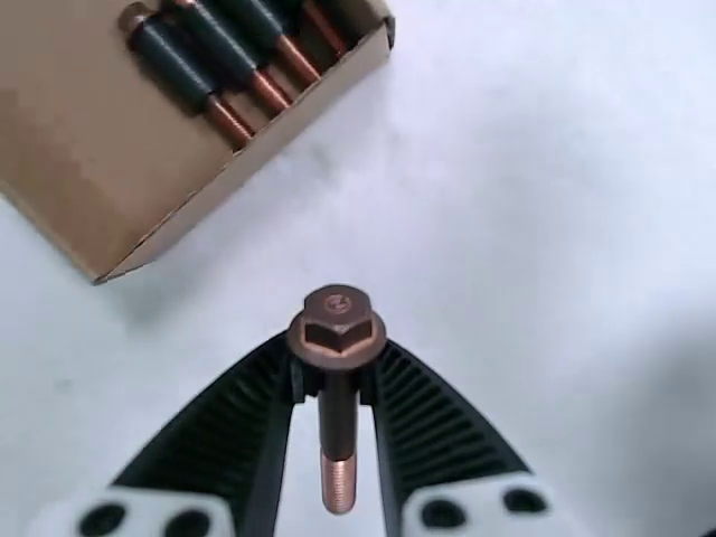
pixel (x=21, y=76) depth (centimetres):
22
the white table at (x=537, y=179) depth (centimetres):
22
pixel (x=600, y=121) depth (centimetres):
22
